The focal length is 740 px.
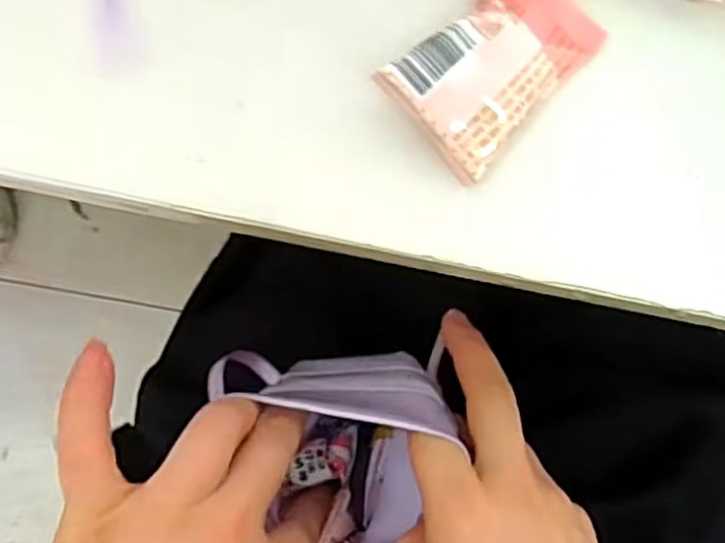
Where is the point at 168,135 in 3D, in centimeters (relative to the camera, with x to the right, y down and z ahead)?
(-5.5, -3.9, 23.4)

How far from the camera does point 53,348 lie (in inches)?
41.41

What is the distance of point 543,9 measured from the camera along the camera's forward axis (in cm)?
22.7

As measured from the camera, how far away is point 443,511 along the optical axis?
0.838ft

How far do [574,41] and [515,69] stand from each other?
0.083 ft

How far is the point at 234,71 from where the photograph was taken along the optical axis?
0.24m

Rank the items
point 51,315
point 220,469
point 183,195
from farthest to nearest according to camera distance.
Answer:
point 51,315, point 220,469, point 183,195

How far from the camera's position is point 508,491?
0.840 feet

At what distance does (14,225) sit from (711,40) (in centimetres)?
88.2

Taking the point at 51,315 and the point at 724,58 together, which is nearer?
the point at 724,58

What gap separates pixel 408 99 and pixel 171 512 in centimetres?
15.4

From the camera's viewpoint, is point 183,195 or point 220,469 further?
point 220,469

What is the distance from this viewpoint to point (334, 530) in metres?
0.33

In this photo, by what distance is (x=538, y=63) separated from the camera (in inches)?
8.72

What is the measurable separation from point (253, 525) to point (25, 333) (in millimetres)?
870

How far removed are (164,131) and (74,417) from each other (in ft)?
0.32

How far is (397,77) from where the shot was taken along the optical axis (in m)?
0.22

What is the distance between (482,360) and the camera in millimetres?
297

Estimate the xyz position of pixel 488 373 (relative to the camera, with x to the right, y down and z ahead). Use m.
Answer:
(0.051, 0.041, 0.292)

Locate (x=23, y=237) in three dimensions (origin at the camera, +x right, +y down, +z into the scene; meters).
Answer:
(-0.394, -0.035, 0.965)

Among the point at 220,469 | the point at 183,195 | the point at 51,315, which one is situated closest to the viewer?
the point at 183,195

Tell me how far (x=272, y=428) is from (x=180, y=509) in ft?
0.15
